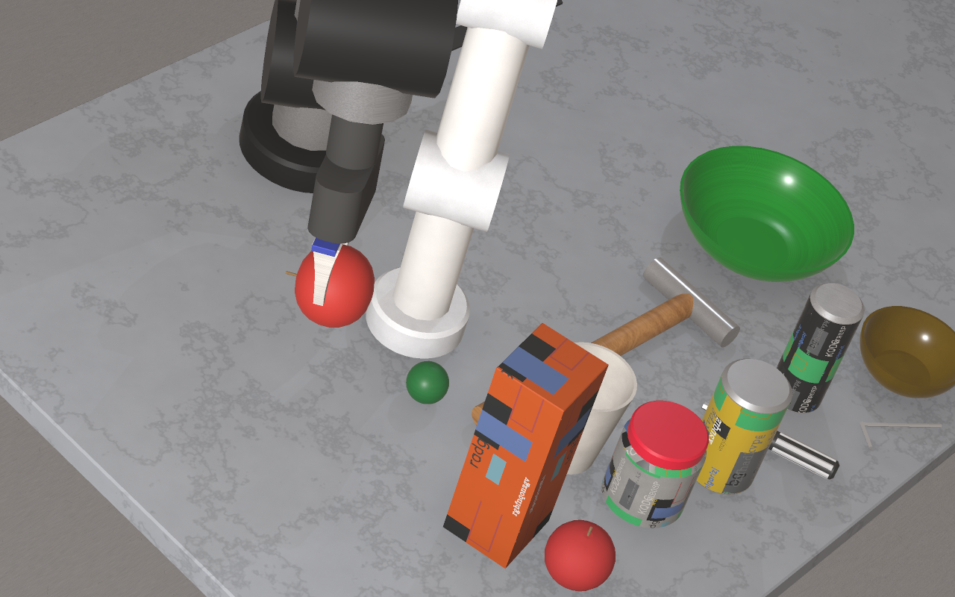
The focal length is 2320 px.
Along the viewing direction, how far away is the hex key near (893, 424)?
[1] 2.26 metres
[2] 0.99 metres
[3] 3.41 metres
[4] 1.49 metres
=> 1
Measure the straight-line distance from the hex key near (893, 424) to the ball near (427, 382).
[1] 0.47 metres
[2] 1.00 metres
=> 1
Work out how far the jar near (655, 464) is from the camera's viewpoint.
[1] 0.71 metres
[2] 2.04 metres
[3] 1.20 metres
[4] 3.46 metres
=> 2
